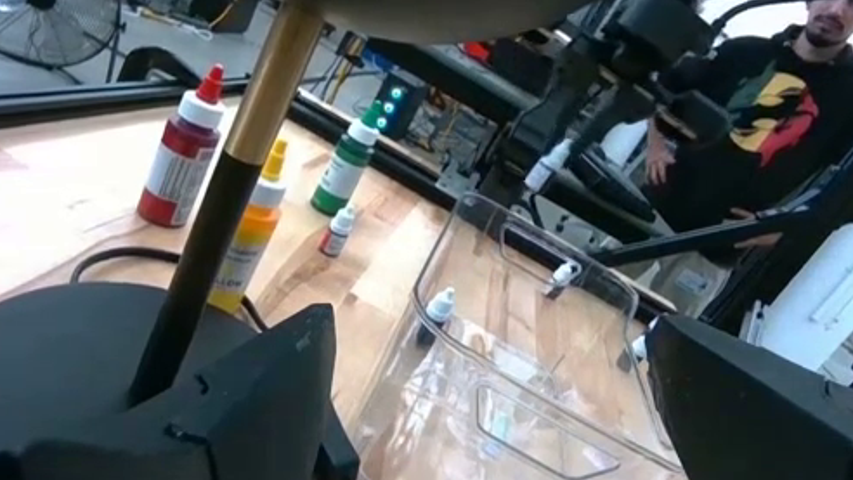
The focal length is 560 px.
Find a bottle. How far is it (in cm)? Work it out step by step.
Location: (189, 139)
Endpoints: (160, 223), (216, 65)
Size in the image = sqrt((216 - 160)**2 + (223 - 65)**2) = 168 px
True size ~ 12.4 cm
Depth = focal length * true size / size in the image = 560 * 12.4 / 168 = 41.3 cm
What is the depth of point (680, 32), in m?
0.395
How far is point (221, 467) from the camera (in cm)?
6.1
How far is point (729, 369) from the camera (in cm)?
8.2
